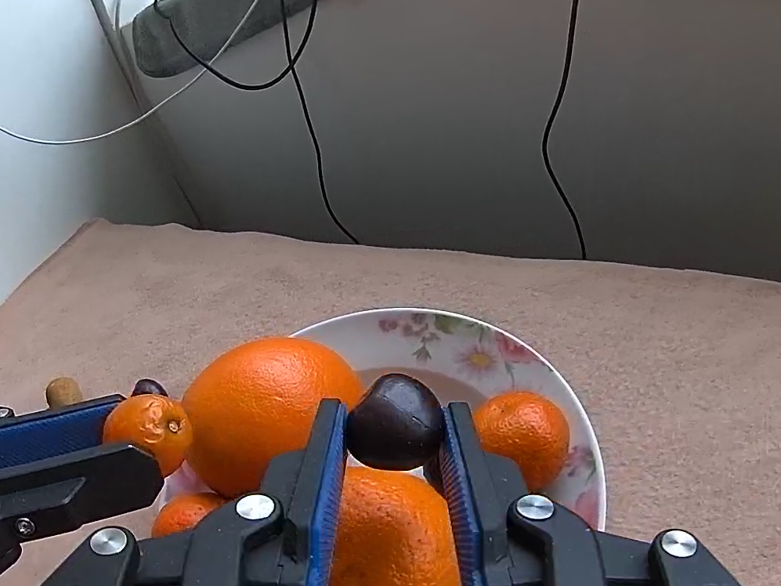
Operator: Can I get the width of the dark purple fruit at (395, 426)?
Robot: 0.9 inches
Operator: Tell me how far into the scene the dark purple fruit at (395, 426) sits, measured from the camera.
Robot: 4.4 inches
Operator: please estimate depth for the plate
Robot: 8.2 inches
